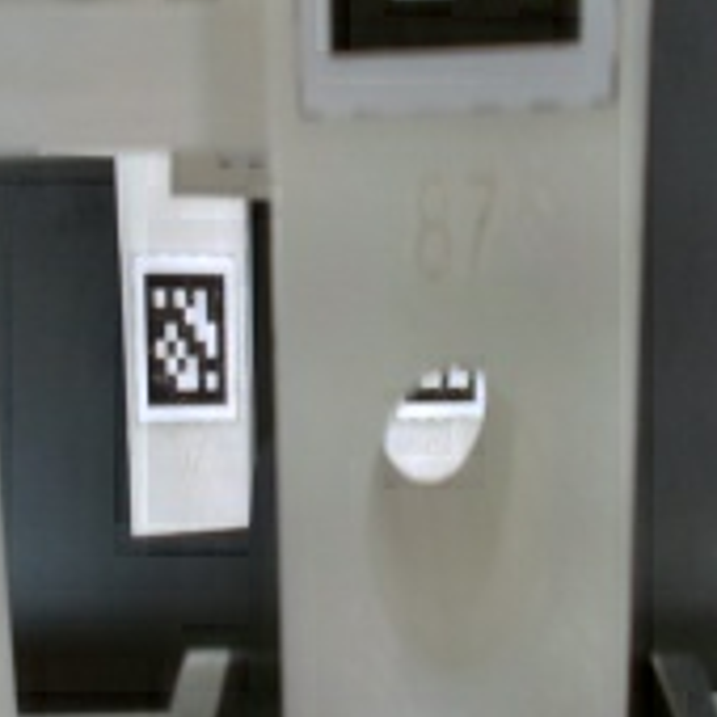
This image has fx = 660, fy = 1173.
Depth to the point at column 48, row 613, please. Maybe 8.6 inches.
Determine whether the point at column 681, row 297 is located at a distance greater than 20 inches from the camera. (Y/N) N
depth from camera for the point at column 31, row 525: Roughly 8.4 inches from the viewpoint.
